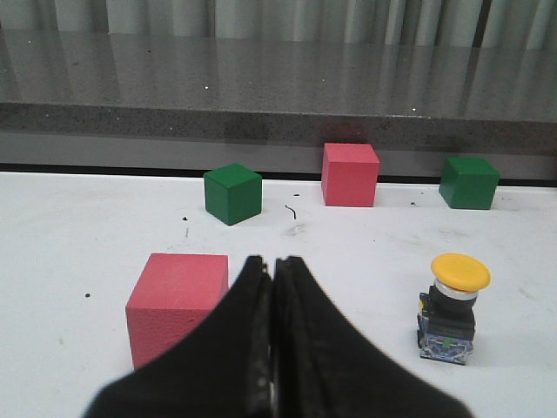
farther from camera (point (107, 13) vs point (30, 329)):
Point (107, 13)
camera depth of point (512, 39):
114.3 cm
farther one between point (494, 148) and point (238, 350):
Point (494, 148)
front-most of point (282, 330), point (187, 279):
Point (282, 330)
